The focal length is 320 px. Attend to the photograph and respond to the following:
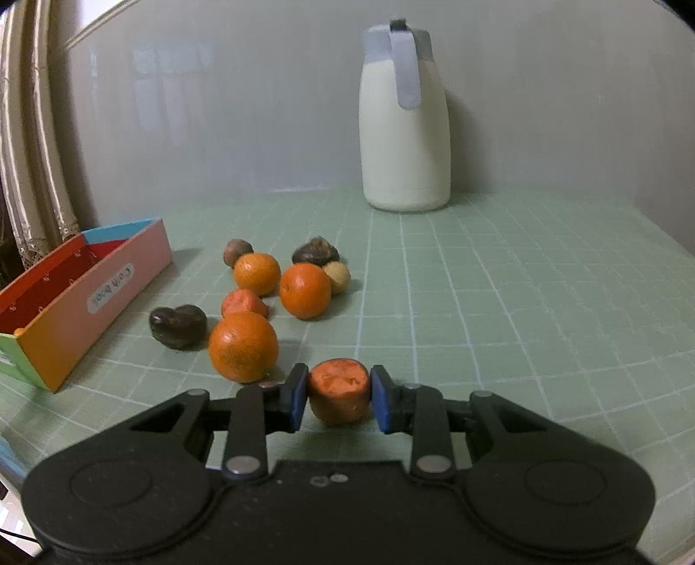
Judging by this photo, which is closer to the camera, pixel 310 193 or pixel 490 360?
pixel 490 360

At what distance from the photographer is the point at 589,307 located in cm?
20.8

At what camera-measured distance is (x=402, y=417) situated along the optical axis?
0.10m

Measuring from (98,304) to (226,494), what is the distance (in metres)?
0.28

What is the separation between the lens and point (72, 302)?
0.20 m

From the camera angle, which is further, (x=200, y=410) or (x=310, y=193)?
(x=310, y=193)

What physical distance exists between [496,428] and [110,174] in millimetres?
849

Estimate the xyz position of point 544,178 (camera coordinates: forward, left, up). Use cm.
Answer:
(46.4, -36.4, 20.9)

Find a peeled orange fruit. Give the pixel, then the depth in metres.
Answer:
(339, 393), 0.126 metres

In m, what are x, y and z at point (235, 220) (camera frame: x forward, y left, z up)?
(0.481, 0.165, 0.119)

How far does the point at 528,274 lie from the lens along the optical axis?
0.26m

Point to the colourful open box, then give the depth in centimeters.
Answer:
(78, 299), 20.9 centimeters

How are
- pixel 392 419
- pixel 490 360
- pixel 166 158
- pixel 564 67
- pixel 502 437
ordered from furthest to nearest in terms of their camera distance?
1. pixel 166 158
2. pixel 564 67
3. pixel 490 360
4. pixel 392 419
5. pixel 502 437

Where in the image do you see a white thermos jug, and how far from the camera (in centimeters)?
[403,126], 35.5 centimeters

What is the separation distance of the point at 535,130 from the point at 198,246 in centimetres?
56.6

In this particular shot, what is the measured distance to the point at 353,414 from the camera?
5.14 inches

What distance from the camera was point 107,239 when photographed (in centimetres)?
35.5

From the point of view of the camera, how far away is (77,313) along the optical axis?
0.21 m

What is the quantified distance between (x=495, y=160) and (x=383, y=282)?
0.37m

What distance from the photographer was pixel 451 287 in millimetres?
255
